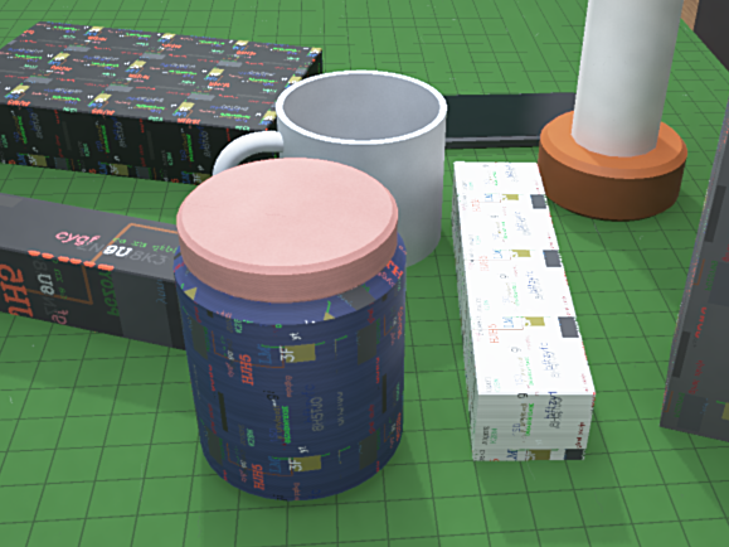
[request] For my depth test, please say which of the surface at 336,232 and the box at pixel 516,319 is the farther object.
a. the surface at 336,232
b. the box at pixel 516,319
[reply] b. the box at pixel 516,319
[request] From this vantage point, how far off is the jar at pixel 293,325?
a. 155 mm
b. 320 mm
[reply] b. 320 mm
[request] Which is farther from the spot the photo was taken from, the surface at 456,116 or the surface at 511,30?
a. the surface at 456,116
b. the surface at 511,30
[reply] b. the surface at 511,30
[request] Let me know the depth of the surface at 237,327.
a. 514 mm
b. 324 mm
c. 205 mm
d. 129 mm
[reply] b. 324 mm
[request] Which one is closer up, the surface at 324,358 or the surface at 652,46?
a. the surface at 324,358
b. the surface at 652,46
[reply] a. the surface at 324,358
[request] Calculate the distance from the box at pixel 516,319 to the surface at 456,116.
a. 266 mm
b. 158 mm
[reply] a. 266 mm
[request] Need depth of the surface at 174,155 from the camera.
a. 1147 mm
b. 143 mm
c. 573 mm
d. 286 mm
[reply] c. 573 mm
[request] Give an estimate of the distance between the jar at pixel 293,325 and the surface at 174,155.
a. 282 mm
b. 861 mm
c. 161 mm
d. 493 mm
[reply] a. 282 mm
